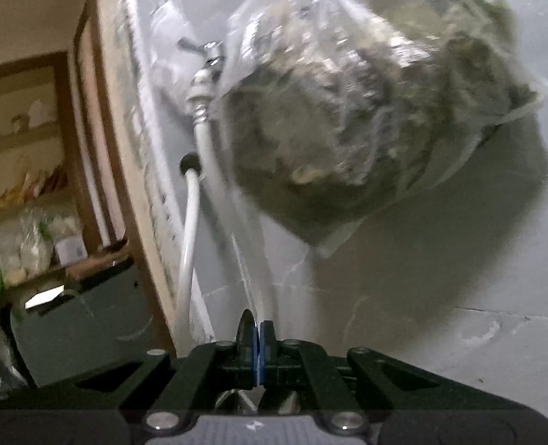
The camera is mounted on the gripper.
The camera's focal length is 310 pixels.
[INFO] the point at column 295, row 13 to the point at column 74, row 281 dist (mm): 893
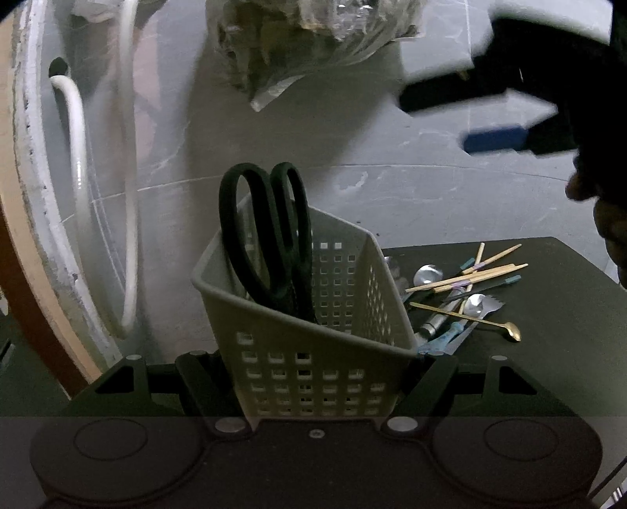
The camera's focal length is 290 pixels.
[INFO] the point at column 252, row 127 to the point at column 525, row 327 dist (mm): 445
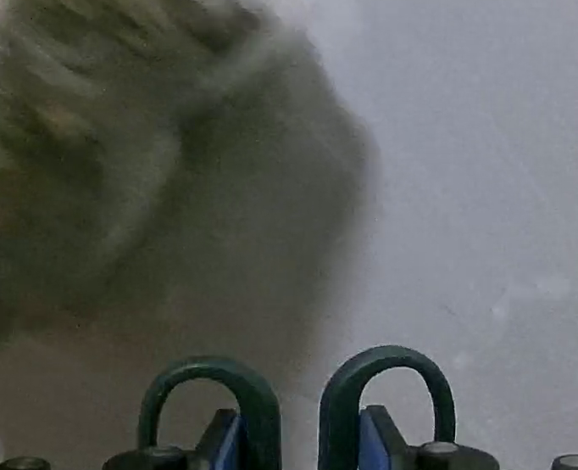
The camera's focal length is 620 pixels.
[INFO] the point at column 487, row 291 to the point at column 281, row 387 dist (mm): 113
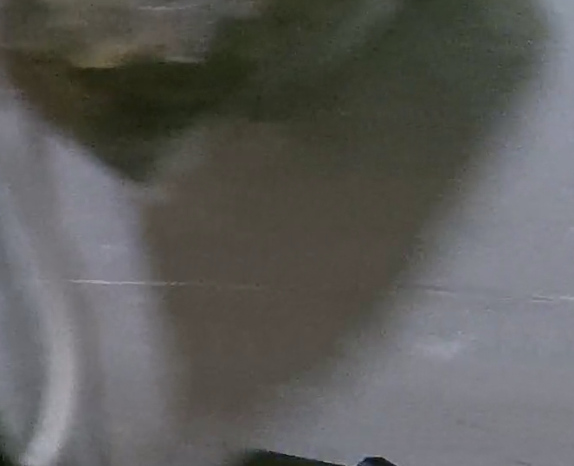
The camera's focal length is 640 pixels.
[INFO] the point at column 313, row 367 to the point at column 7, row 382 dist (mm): 324
